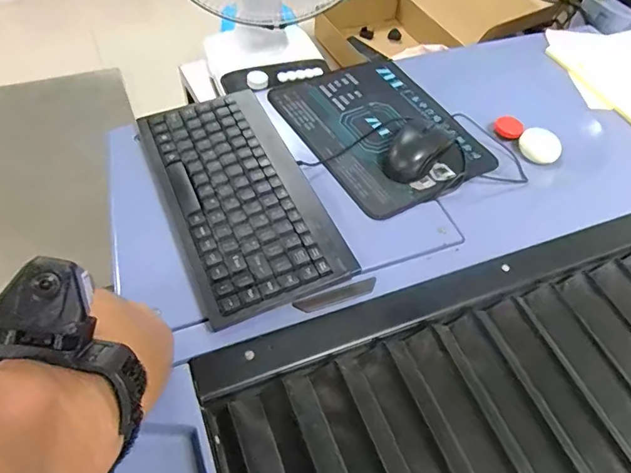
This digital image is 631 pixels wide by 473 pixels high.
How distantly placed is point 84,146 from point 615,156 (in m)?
1.080

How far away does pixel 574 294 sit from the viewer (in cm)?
47.8

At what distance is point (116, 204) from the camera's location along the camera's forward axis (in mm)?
537

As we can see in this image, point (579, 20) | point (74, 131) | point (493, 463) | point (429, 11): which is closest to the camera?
point (493, 463)

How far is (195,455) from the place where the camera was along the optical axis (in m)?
0.363

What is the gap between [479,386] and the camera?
412 mm

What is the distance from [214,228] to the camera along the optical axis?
1.461ft

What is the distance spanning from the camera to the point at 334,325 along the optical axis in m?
0.423

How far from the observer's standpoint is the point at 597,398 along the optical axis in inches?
16.38

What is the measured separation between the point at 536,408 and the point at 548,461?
0.144 ft

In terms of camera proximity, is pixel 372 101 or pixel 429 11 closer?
pixel 372 101

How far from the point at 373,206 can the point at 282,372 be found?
0.210m

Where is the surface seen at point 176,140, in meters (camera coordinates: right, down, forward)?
(-0.159, -0.110, 0.519)

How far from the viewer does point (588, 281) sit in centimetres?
48.7

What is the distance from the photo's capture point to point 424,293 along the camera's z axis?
1.485ft

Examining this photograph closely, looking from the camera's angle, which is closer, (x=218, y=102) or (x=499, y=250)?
(x=499, y=250)

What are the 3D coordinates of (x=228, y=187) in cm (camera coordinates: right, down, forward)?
(-9.2, -5.2, 47.7)

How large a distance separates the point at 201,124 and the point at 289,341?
28.5cm

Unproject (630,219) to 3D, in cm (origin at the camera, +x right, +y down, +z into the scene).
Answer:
(37.4, -2.0, 53.6)

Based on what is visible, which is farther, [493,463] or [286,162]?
[286,162]

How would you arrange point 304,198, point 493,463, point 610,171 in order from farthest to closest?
point 610,171, point 304,198, point 493,463

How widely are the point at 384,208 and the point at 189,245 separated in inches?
8.46

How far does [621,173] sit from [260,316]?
0.510 meters
